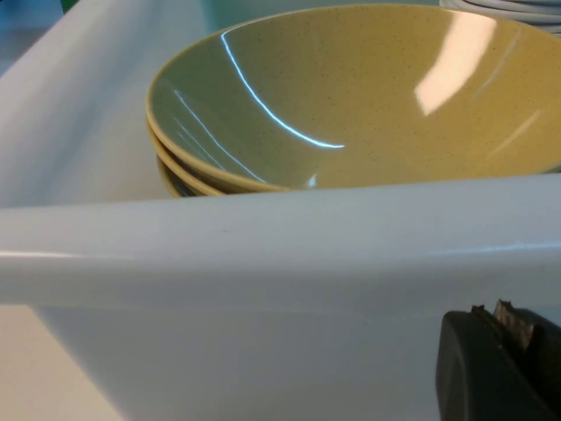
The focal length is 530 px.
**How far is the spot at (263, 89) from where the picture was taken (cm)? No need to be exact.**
33

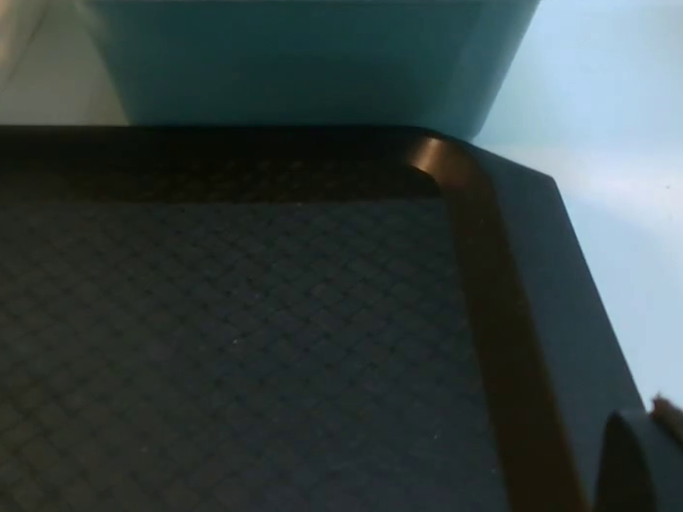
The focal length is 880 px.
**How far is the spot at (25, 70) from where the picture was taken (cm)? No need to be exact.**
46

